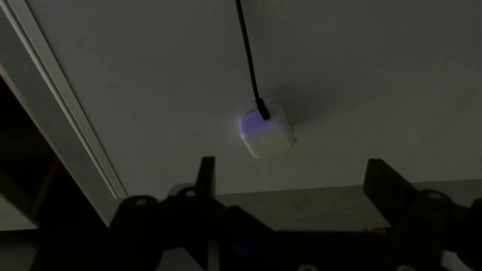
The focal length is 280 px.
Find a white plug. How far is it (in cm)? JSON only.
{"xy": [266, 134], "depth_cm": 26.3}
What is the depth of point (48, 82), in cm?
23.2
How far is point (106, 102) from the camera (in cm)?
25.3
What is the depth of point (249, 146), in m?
0.28
